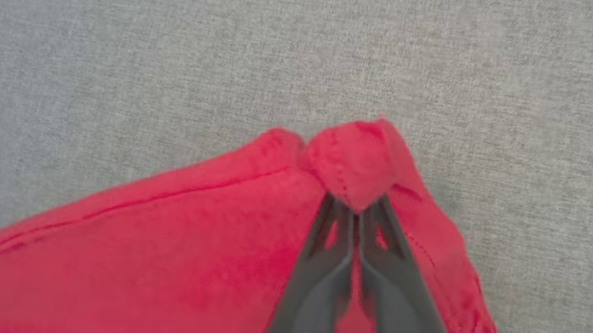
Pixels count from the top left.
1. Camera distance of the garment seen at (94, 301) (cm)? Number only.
18.5
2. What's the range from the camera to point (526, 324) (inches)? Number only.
5.9
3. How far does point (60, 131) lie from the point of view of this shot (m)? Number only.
0.232
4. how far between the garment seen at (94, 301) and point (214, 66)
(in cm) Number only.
11.6
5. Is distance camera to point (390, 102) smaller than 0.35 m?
Yep
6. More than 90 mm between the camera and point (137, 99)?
Yep
